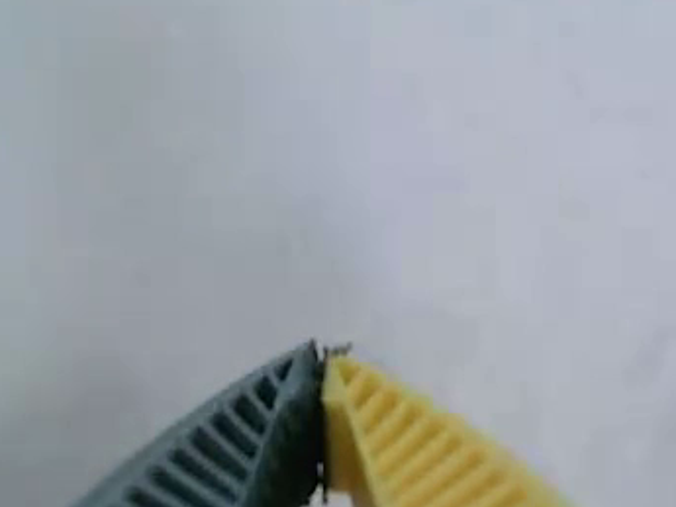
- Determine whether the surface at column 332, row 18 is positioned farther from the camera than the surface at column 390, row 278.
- yes
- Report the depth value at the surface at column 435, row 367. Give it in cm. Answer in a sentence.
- Measured from the camera, the surface at column 435, row 367 is 18.6 cm away.
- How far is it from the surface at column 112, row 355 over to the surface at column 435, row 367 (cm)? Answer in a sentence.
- The surface at column 435, row 367 lies at a distance from the surface at column 112, row 355 of about 6.9 cm.
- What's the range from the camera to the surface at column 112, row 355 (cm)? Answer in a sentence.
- Seen from the camera, the surface at column 112, row 355 lies at a depth of 19.2 cm.
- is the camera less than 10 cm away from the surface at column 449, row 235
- no
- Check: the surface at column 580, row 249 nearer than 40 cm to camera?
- yes
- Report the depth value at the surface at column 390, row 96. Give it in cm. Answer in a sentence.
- The surface at column 390, row 96 has a depth from the camera of 21.5 cm.
